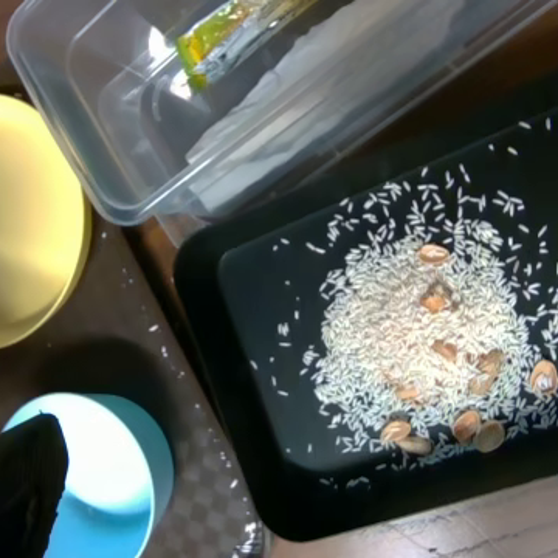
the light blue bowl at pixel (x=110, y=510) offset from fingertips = 14cm to the left; 22cm down; 18cm forward
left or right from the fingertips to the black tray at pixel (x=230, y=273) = left
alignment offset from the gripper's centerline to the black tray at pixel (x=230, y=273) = 5cm to the left; 6cm down
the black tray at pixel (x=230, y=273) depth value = 33cm
